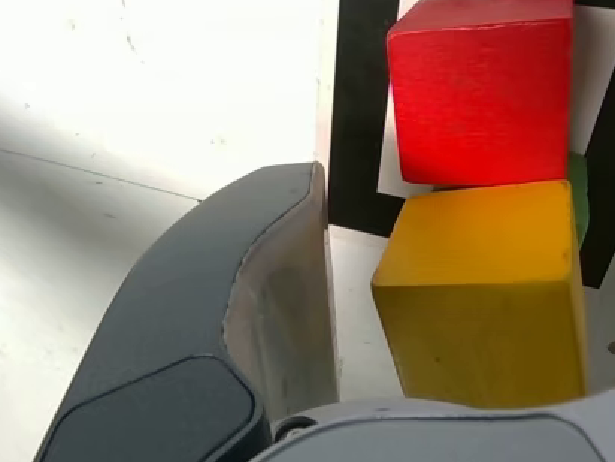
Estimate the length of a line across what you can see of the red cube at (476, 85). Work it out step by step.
Real size ≈ 4.0 cm
Edge pixels: (390, 85), (570, 85)
Size in the image = 570 − 390 = 180 px
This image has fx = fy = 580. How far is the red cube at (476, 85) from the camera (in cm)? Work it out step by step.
Distance from the camera = focal length × real size ÷ size in the image = 580 × 4.0 ÷ 180 = 12.9 cm
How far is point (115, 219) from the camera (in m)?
0.259
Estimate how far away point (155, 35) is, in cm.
20.2
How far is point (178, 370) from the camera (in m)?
0.075
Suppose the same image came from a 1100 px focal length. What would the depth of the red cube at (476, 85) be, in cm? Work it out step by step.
Distance from the camera = focal length × real size ÷ size in the image = 1100 × 4.0 ÷ 180 = 24.4 cm
